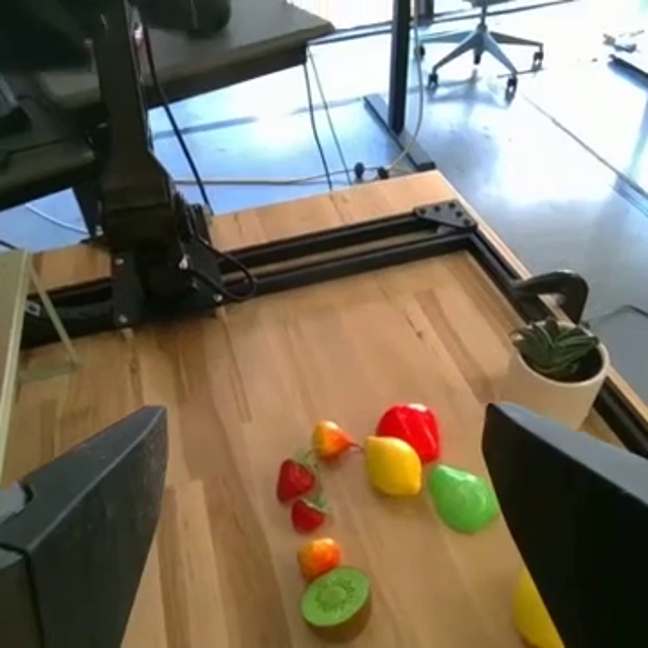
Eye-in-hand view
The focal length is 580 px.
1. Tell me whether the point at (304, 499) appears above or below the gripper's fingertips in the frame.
In the frame, the point at (304, 499) is below the gripper's fingertips.
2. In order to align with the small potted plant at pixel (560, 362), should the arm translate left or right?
Right, I think.
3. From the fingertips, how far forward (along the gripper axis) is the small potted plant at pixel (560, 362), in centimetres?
Estimated 34.2 centimetres.
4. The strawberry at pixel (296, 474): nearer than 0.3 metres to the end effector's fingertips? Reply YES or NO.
NO
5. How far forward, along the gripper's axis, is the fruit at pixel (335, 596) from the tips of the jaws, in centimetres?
Approx. 21.5 centimetres.
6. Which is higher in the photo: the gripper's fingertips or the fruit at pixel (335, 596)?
The gripper's fingertips are higher in the photo.
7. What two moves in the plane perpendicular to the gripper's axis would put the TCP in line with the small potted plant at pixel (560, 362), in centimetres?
It's 21.9 centimetres to the right and 14.2 centimetres down.
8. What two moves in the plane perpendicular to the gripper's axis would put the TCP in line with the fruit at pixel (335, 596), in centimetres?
Aligning the claw with the fruit at pixel (335, 596) in gripper coordinates takes 2.7 centimetres to the right and 26.2 centimetres down.
